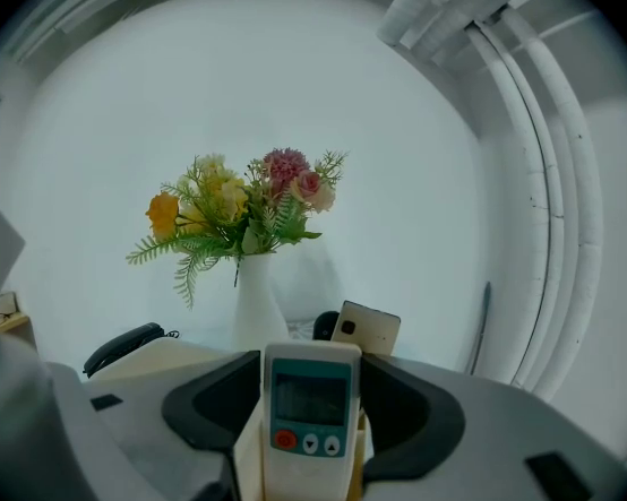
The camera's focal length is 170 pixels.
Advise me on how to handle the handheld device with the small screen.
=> Grip it gently by its sides so that you don't press the buttons or scratch the screen.
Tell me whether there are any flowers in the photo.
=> Yes, there is a bunch of colourful flowers.
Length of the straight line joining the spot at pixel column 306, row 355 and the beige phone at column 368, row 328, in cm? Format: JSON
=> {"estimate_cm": 4.4}
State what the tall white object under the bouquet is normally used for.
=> Holding flowers.
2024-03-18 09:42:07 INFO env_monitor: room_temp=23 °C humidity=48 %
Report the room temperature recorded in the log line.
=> The recorded room temperature is 23 °C.
